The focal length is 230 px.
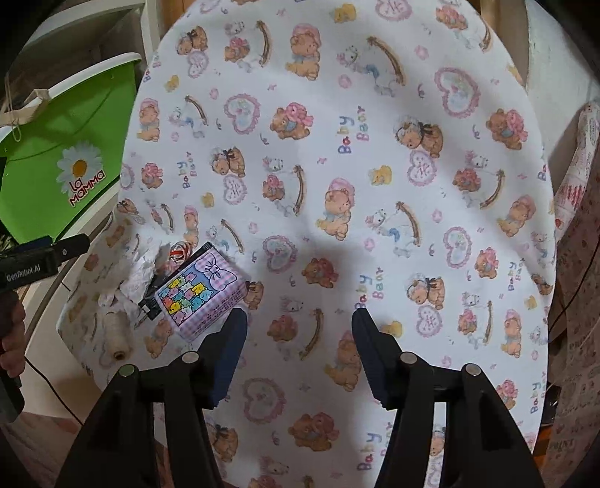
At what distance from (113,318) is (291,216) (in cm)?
20.3

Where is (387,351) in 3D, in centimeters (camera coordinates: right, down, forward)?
(3.4, 3.8, 7.9)

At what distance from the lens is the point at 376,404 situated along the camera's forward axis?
0.131 metres

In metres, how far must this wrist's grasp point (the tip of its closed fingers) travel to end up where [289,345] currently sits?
0.053

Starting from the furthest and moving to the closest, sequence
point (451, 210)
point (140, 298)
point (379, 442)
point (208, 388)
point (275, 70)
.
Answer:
point (140, 298) → point (451, 210) → point (275, 70) → point (379, 442) → point (208, 388)

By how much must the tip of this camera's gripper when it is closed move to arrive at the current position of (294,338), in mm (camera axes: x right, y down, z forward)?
(-5, 31, 42)

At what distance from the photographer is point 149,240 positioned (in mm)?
262

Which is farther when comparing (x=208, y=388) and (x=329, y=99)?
(x=329, y=99)

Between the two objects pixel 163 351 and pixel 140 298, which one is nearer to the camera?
pixel 163 351

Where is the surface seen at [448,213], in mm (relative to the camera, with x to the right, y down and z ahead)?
(123, -33, 162)

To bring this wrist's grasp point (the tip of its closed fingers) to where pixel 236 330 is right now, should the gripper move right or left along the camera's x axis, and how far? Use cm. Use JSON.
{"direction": "left", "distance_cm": 3.0}

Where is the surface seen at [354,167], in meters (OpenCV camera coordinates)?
(0.042, -0.065, 0.165)

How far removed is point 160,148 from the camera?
18.9 centimetres

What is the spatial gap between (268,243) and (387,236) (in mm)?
107

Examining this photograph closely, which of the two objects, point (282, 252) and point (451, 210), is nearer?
point (451, 210)

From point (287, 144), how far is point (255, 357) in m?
0.167

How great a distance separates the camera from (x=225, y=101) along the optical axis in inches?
6.21

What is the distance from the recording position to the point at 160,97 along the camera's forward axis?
15.8 centimetres

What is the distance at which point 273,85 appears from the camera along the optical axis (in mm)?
144

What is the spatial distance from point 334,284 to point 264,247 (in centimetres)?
7.4

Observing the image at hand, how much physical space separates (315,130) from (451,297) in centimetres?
18.1

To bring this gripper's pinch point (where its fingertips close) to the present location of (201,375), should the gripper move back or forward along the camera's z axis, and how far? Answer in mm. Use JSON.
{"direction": "back", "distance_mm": 61}

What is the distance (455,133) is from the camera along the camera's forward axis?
121mm

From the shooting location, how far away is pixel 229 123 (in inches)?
6.66

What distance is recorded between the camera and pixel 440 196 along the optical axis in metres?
0.159

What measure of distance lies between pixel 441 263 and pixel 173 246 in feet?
0.914

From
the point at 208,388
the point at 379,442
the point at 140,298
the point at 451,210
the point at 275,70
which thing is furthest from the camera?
the point at 140,298
